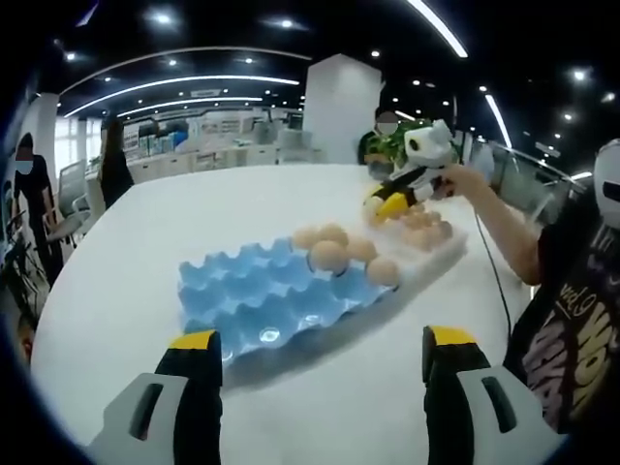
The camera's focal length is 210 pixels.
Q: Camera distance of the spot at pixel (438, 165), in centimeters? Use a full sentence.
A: The spot at pixel (438, 165) lies at roughly 28cm from the camera.
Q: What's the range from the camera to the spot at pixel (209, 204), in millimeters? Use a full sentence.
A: The z-distance from the camera to the spot at pixel (209, 204) is 472mm.
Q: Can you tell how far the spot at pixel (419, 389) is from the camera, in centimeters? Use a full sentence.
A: Measured from the camera, the spot at pixel (419, 389) is 13cm away.
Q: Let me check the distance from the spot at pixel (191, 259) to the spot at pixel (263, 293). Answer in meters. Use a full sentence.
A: The 3D distance between the spot at pixel (191, 259) and the spot at pixel (263, 293) comes to 0.16m.
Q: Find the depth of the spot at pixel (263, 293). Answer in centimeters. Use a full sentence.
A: The spot at pixel (263, 293) lies at roughly 19cm from the camera.
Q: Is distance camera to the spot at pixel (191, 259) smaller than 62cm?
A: Yep
